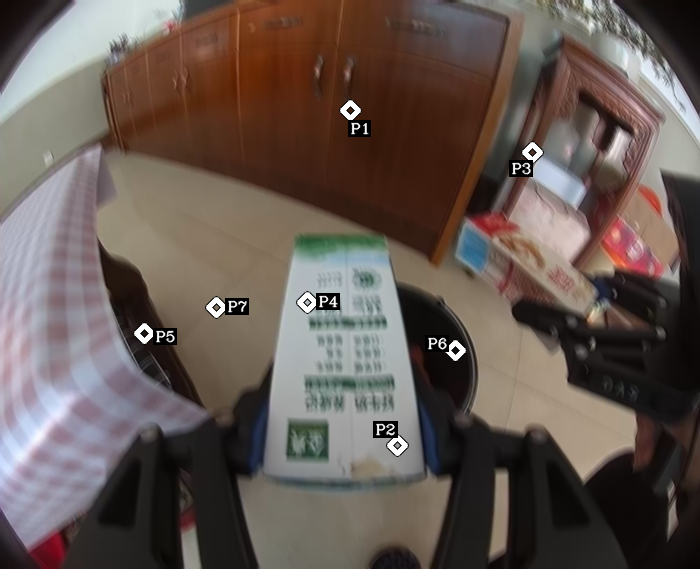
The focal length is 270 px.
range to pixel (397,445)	7.7cm
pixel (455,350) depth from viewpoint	37.4cm
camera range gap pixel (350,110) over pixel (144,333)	11.7cm
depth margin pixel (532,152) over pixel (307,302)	31.6cm
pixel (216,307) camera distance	63.0cm
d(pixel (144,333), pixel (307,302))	53.8cm
